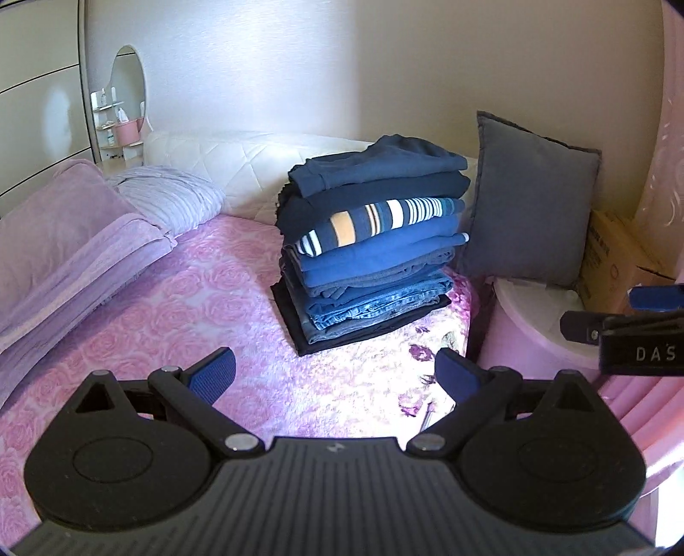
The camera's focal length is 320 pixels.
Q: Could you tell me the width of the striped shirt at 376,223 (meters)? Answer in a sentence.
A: For the striped shirt at 376,223, the width is 0.050m.
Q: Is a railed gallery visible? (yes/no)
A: no
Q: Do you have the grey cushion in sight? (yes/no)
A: yes
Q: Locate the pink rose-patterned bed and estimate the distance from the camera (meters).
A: 171,308, 0.765m
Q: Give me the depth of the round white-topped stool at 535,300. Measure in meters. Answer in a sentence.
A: The z-distance from the camera to the round white-topped stool at 535,300 is 0.762m.
